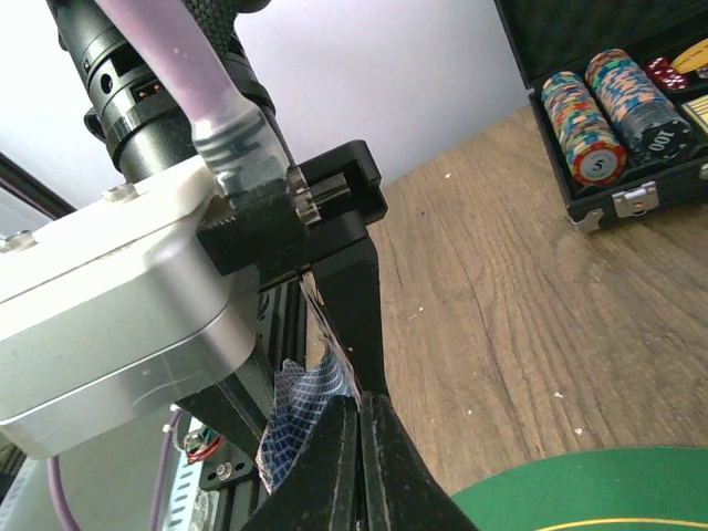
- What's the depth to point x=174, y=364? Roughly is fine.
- It's roughly 0.07 m from the lens.
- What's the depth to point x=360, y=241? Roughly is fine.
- It's roughly 0.13 m from the lens.
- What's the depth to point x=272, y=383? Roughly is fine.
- It's roughly 0.15 m from the lens.
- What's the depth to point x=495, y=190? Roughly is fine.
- It's roughly 0.45 m from the lens.
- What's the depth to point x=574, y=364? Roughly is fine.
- It's roughly 0.29 m from the lens.
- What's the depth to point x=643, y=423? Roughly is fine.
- It's roughly 0.25 m from the lens.
